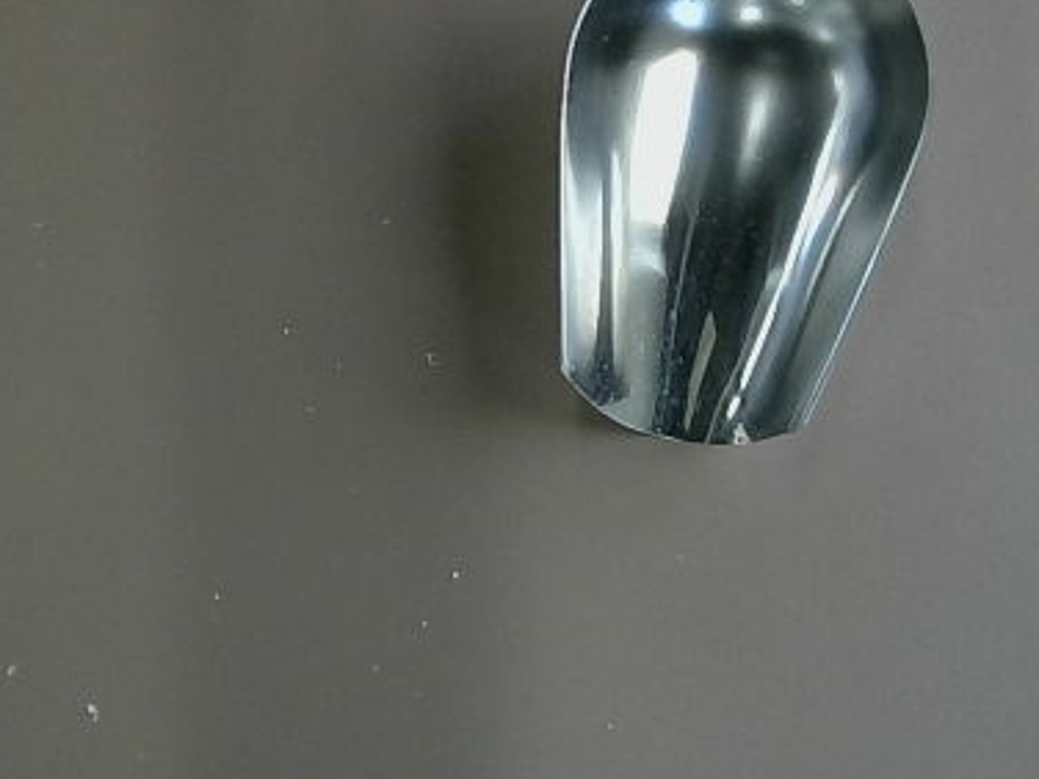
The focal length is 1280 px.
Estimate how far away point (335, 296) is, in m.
0.377
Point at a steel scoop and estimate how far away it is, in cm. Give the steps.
Location: (744, 89)
Edge pixels: (573, 35), (921, 35)
Size in the image = 921 - 573 = 348 px
True size ≈ 9.1 cm
Distance = focal length * true size / size in the image = 1280 * 9.1 / 348 = 33.5 cm
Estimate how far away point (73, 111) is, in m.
0.386
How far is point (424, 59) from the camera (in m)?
0.382
